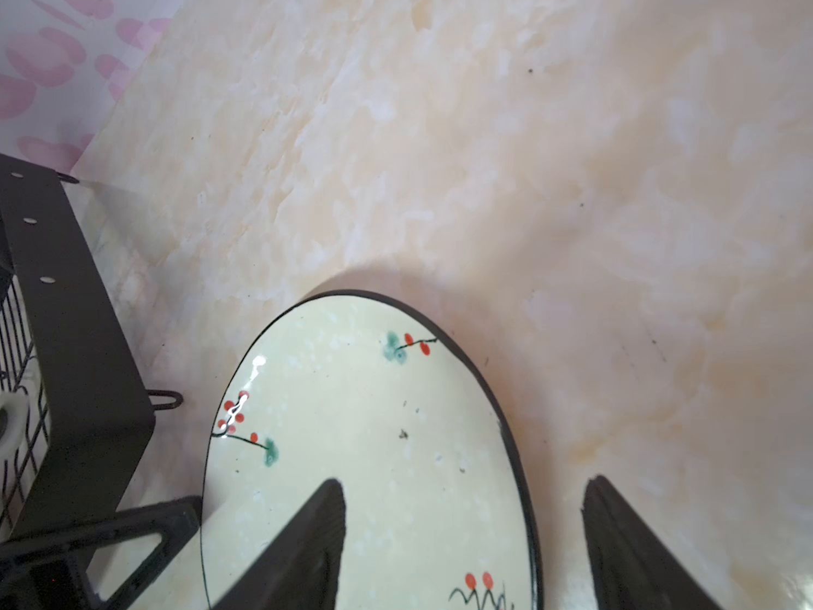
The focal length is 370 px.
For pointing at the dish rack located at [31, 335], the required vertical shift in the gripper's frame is down.
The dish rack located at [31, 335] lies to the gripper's left.
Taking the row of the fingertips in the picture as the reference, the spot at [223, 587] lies below it.
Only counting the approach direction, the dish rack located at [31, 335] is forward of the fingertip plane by 5.6 inches.
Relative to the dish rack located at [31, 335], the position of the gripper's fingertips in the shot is lower.
